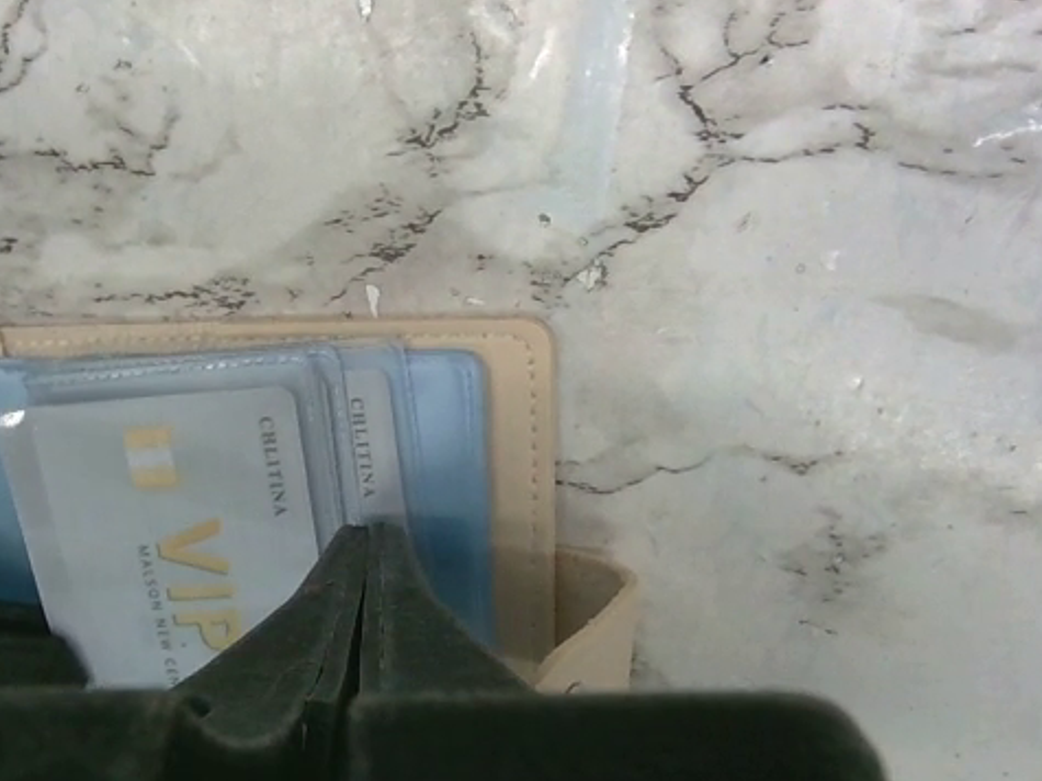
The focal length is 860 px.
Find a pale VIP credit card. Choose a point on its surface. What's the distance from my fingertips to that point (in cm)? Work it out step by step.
Where the fingertips would meet: at (373, 549), depth: about 14.9 cm
Pale VIP credit card: at (176, 538), depth: about 15.7 cm
Forward = object depth - fingertip depth = 15.7 - 14.9 = 0.8 cm
Right of the fingertips: about -3.6 cm
Down from the fingertips: about -0.1 cm
Distance = sqrt(forward^2 + right^2 + down^2) = sqrt(0.8^2 + (-3.6)^2 + (-0.1)^2) = 3.7 cm
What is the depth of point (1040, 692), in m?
0.139
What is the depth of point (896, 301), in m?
0.127
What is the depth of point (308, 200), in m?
0.143
